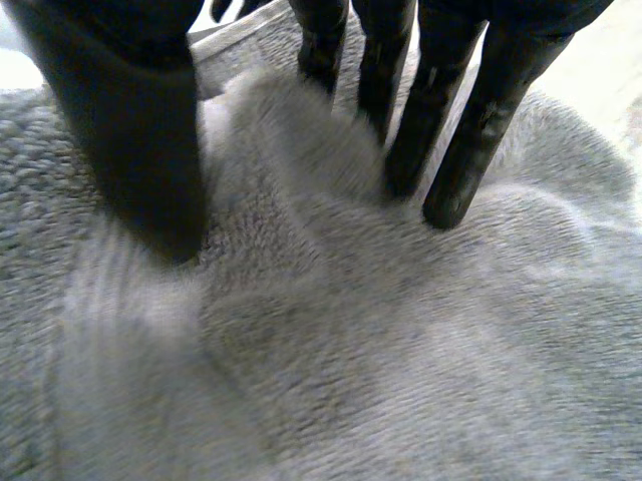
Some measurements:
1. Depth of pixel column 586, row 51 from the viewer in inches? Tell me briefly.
20.3 inches, roughly.
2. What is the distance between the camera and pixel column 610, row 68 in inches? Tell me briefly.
19.7 inches or so.
